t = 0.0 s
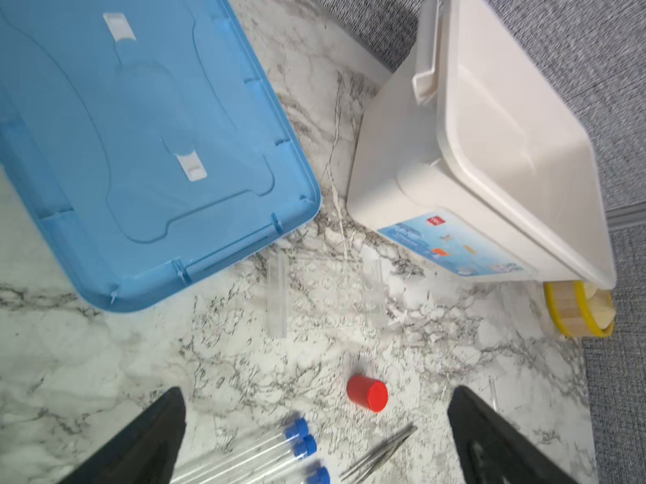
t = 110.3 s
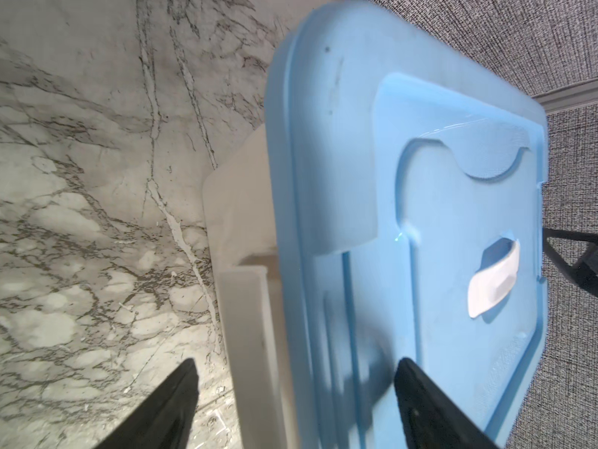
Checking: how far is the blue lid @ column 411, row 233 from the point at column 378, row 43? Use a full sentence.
The distance of the blue lid @ column 411, row 233 from the point at column 378, row 43 is about 2.4 inches.

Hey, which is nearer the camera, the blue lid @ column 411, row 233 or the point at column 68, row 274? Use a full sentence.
Of the blue lid @ column 411, row 233 and the point at column 68, row 274, nearest the camera position is the blue lid @ column 411, row 233.

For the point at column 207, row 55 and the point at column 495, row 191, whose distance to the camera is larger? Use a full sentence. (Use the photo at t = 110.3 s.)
Between the point at column 207, row 55 and the point at column 495, row 191, the object deeper in the scene is the point at column 207, row 55.

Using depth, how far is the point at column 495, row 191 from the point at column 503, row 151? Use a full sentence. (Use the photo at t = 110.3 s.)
Going straight from the point at column 495, row 191 to the point at column 503, row 151 covers 1.2 inches.

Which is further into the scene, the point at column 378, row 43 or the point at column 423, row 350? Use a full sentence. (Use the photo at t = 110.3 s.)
Of the point at column 378, row 43 and the point at column 423, row 350, the more remote from the camera is the point at column 423, row 350.

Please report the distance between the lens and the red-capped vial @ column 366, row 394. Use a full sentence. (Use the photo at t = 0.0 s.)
The depth of the red-capped vial @ column 366, row 394 is 11.0 inches.

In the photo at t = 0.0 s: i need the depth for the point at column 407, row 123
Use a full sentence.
The camera's distance to the point at column 407, row 123 comes out to 11.0 inches.

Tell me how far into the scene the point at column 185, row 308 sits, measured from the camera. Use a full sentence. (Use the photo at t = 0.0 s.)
The camera's distance to the point at column 185, row 308 comes out to 9.4 inches.

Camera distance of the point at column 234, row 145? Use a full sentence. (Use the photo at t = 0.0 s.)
The depth of the point at column 234, row 145 is 11.5 inches.

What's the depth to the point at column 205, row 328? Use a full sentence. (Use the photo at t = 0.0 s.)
The camera is separated from the point at column 205, row 328 by 9.6 inches.

